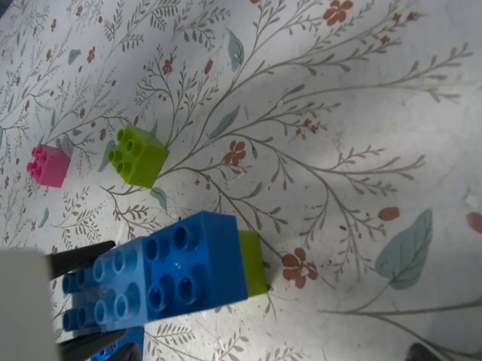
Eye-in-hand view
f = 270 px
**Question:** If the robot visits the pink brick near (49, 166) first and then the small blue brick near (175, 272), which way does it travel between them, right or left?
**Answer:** right

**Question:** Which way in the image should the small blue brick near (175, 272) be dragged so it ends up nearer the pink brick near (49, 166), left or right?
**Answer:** left

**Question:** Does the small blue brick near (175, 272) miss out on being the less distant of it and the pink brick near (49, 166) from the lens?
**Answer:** no

